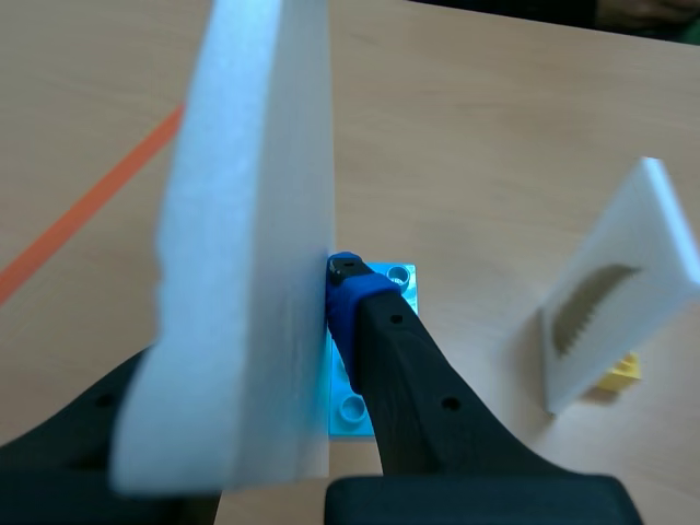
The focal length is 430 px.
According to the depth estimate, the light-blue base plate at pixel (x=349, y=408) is 14.0 cm from the camera.
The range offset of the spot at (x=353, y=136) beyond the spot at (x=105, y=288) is 8.2 cm.
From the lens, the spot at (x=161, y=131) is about 35.9 cm away.
